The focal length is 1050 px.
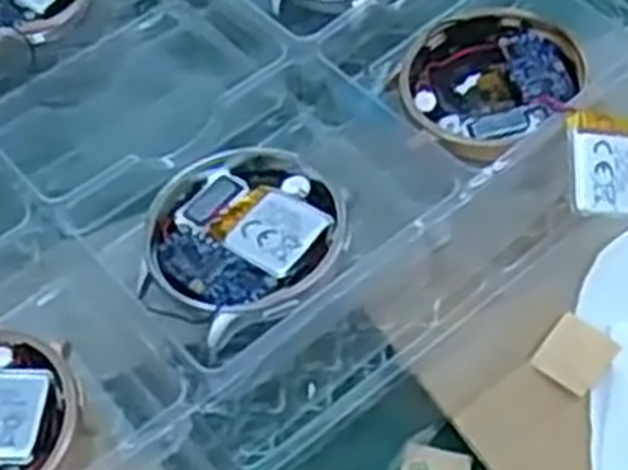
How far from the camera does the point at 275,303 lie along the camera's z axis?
221 millimetres

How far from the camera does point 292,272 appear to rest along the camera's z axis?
22.5 centimetres

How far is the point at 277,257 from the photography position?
0.747 feet

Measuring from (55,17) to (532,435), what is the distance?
0.163 m

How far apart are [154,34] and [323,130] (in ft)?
0.201

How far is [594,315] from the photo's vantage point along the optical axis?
0.239m

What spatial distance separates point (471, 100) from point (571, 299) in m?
0.054

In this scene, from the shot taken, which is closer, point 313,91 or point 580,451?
point 580,451

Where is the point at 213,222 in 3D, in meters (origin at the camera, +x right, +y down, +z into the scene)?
(-0.022, -0.003, 0.236)

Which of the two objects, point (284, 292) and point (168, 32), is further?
point (168, 32)

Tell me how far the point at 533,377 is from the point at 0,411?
0.113m

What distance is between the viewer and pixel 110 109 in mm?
275

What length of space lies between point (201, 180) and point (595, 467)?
4.26 inches

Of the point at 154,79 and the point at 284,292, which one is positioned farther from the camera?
the point at 154,79

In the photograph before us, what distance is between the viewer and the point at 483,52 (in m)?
0.264

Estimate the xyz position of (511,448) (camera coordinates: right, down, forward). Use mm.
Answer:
(43, 46, 227)

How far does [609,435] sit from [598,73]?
9.0 cm

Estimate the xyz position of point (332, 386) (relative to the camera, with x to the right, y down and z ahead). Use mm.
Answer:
(4, 34, 238)

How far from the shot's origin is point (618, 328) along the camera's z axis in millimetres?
236

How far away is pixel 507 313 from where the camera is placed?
0.241 metres

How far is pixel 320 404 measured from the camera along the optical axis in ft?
0.777
